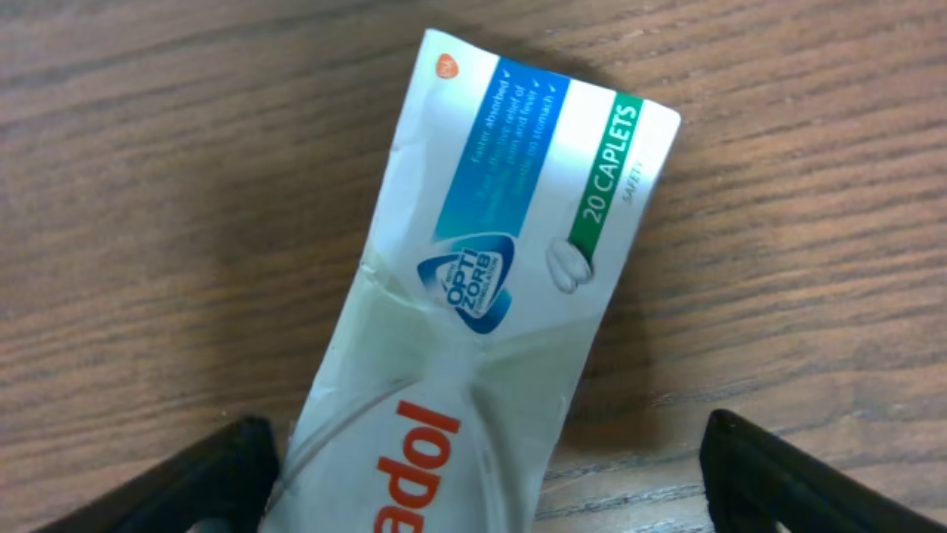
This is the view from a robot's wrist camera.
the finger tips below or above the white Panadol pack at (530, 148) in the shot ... below
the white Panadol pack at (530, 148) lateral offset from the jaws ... right: 1.1 centimeters
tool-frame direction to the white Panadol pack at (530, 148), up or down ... up
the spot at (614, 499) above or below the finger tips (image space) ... below
